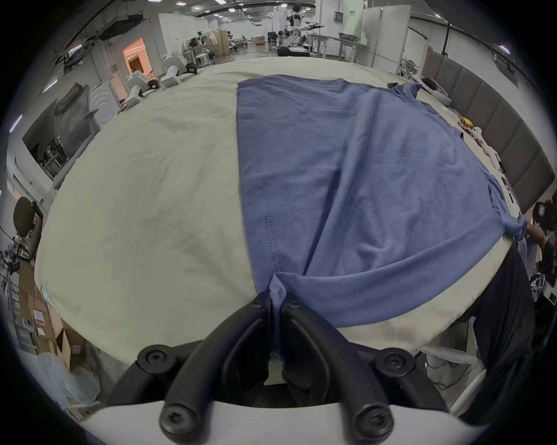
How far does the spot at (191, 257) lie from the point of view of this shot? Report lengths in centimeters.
11.4 cm
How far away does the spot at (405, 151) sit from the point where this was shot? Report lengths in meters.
0.164 m
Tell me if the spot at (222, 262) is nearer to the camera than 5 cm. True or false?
false
